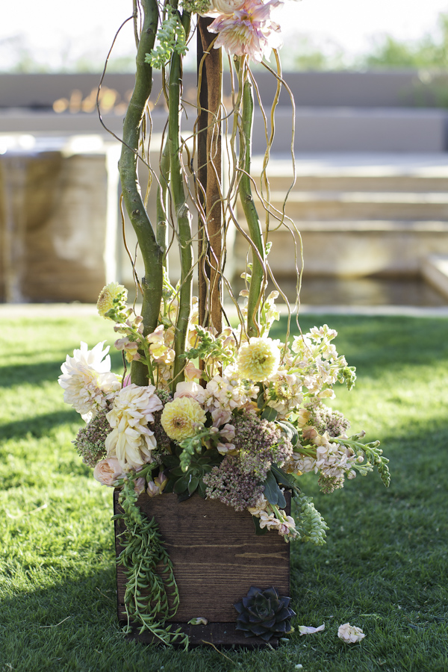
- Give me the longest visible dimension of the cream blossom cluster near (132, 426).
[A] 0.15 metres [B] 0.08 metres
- A
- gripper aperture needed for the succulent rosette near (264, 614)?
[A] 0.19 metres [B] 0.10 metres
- B
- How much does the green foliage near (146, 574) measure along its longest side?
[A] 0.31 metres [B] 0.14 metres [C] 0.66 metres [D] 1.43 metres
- A
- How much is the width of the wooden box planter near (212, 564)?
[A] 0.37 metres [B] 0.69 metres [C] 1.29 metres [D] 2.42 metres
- A
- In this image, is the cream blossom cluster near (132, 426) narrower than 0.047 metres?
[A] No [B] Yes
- A
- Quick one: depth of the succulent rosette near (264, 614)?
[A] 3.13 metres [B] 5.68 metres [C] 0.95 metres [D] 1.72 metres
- D
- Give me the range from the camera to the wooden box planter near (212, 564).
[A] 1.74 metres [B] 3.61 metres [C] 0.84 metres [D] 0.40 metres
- A
